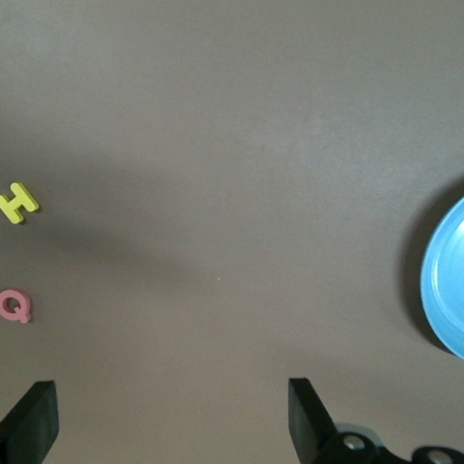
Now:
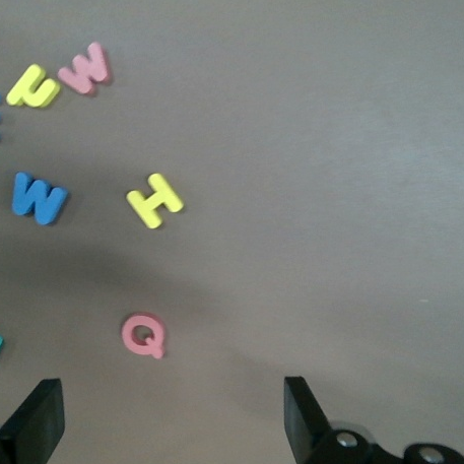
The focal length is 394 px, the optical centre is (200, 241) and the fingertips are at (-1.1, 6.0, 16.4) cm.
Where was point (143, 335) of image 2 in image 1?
[13, 305]
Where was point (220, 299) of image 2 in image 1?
[70, 277]
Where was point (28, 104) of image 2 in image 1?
out of view
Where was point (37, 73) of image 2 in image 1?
out of view
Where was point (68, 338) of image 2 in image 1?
out of view
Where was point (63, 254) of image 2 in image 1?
out of view
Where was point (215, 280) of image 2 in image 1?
[66, 263]
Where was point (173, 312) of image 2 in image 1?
[35, 287]
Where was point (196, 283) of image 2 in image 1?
[51, 265]
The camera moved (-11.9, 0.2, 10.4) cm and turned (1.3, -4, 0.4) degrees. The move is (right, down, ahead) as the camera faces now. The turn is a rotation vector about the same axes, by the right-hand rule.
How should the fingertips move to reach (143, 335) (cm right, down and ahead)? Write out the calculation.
Same point in image 1: (13, 305)
Lens distortion: small
Corrected for the turn = (13, 305) rotated by (-1.3, 4, -0.4) degrees = (45, 313)
Disparity in x = 45 − 143 = -98 px
Pixels from centre = 45 − 200 = -155 px
Depth = (focal length × move right − pixels from centre × move ahead) ÷ disparity = (394 × (-11.9) − (-155) × 10.4) ÷ (-98) = (-4688.6 − (-1612)) ÷ (-98) = -3076.6 ÷ (-98) = 31.4 cm
Right of the camera = (x − centre x) × depth ÷ focal length = (143 − 200) × 31.4 ÷ 394 = -4.5 cm
Down from the camera = (y − centre y) × depth ÷ focal length = (335 − 241) × 31.4 ÷ 394 = 7.5 cm
From the fingertips = (right, down, depth) − fingertips = (-4.5, 7.5, 31.4) − (-1.1, 6.0, 16.4) = (-3.4, 1.5, 15.0) cm
Between the fingers? no
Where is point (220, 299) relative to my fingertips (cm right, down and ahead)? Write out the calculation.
Same point in image 1: (70, 277)
Lens distortion: small
Corrected for the turn = (70, 277) rotated by (-1.3, 4, -0.4) degrees = (100, 286)
Disparity in x = 100 − 220 = -120 px
Pixels from centre = 100 − 200 = -100 px
Depth = (focal length × move right − pixels from centre × move ahead) ÷ disparity = (394 × (-11.9) − (-100) × 10.4) ÷ (-120) = (-4688.6 − (-1040)) ÷ (-120) = -3648.6 ÷ (-120) = 30.4 cm
Right of the camera = (x − centre x) × depth ÷ focal length = (220 − 200) × 30.4 ÷ 394 = 1.5 cm
Down from the camera = (y − centre y) × depth ÷ focal length = (299 − 241) × 30.4 ÷ 394 = 4.5 cm
From the fingertips = (right, down, depth) − fingertips = (1.5, 4.5, 30.4) − (-1.1, 6.0, 16.4) = (2.6, -1.5, 14.0) cm
Between the fingers? no
